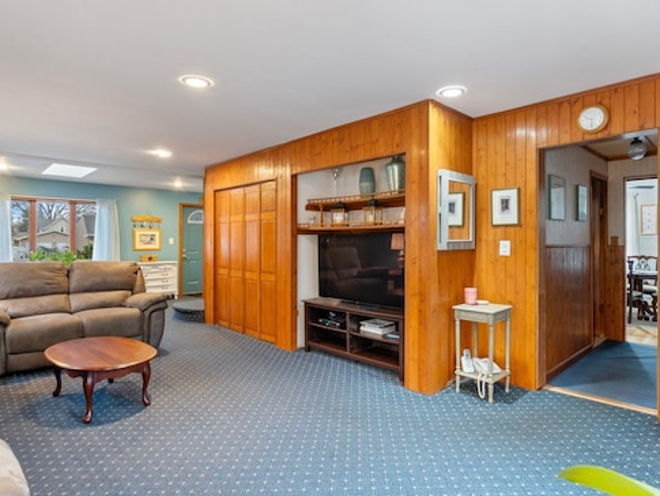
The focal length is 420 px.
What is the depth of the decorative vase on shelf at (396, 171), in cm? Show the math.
Opposite edges: (395, 155), (395, 192)
True size ≈ 32.9 cm
Size in the image = 192 − 155 = 37 px
Depth = focal length × true size ÷ size in the image = 420 × 32.9 ÷ 37 = 373.5 cm
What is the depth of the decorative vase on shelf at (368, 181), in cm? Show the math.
Opposite edges: (367, 166), (367, 195)
True size ≈ 28.0 cm
Size in the image = 195 − 166 = 29 px
Depth = focal length × true size ÷ size in the image = 420 × 28.0 ÷ 29 = 405.5 cm
